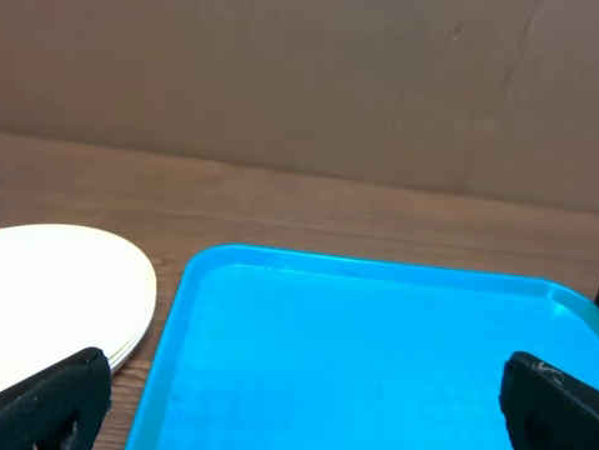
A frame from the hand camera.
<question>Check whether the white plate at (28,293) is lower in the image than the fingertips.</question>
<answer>No.</answer>
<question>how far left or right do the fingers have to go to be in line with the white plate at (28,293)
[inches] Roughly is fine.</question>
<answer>For the white plate at (28,293): 9 in left.</answer>
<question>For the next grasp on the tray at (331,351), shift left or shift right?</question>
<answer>My answer: right.</answer>
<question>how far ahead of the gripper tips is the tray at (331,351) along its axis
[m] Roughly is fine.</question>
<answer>It's 0.17 m.</answer>
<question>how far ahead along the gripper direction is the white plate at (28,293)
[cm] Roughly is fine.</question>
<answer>Around 19 cm to go.</answer>
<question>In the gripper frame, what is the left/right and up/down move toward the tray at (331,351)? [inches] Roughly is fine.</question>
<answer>The gripper should go 1 in right and 6 in down.</answer>
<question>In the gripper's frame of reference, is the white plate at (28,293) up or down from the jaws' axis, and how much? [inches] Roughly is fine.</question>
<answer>Go 4 in down.</answer>
